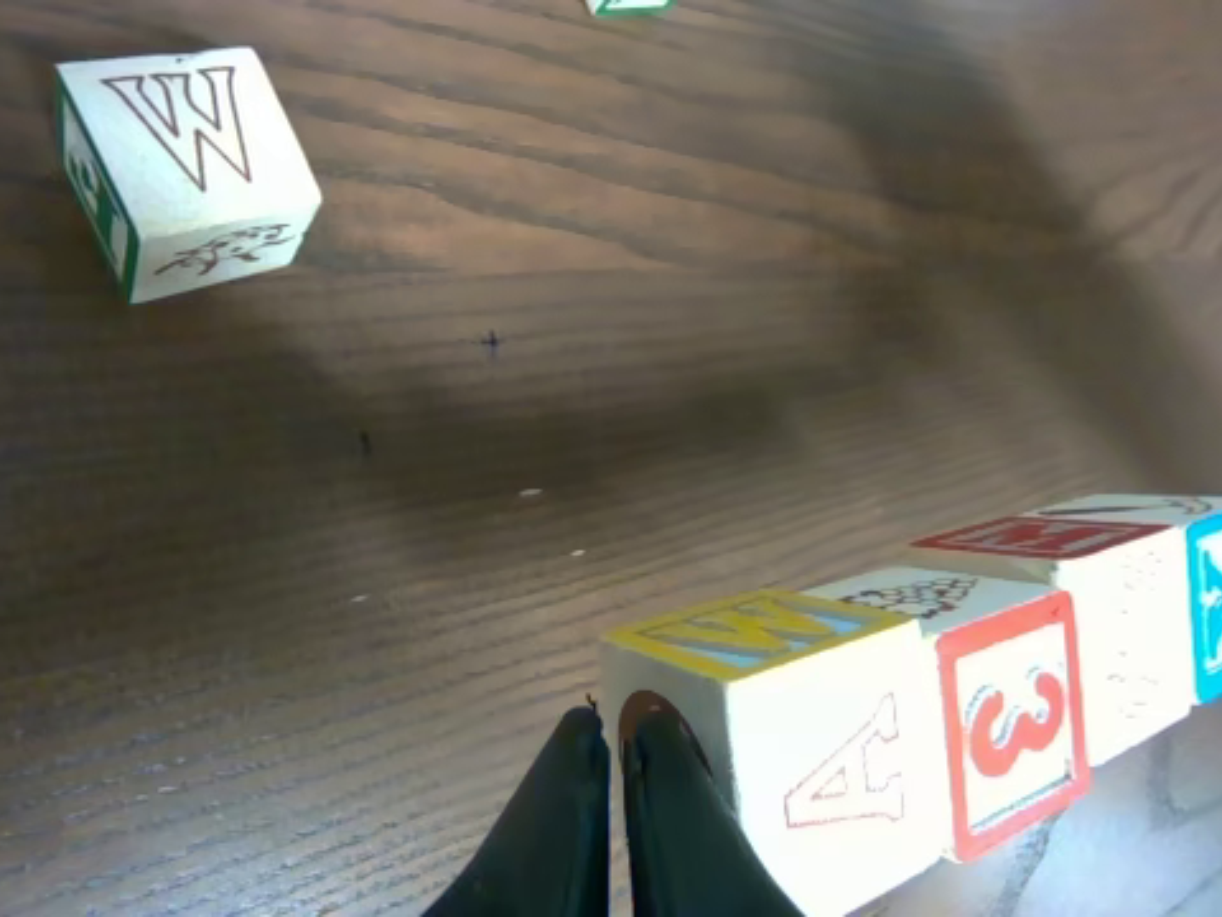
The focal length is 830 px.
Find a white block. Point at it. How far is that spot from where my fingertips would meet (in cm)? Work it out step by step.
Where the fingertips would meet: pixel (613, 754), depth ≈ 9.5 cm
White block: pixel (184, 156), depth ≈ 13.0 cm
Forward = object depth - fingertip depth = 13.0 - 9.5 = 3.5 cm
Right of the fingertips ≈ -6.8 cm
Down from the fingertips ≈ -8.2 cm
Straight-line distance = √(forward² + right² + down²) = √(3.5² + (-6.8)² + (-8.2)²) = 11.2 cm
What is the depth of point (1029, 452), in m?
0.303
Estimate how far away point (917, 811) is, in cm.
9.7
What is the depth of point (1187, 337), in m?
0.402
